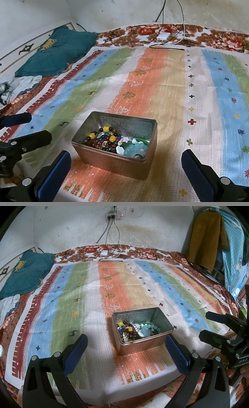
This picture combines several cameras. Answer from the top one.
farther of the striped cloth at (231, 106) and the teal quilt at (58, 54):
The teal quilt
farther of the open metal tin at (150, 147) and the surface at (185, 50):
The surface at (185, 50)
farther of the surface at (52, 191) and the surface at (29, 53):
The surface at (29, 53)
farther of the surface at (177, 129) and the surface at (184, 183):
The surface at (177, 129)
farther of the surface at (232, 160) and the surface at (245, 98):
The surface at (245, 98)
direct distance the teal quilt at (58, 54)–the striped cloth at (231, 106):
89.9 cm
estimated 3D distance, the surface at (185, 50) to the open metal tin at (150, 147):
65.8 cm
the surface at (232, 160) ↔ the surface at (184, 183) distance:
11.9 cm
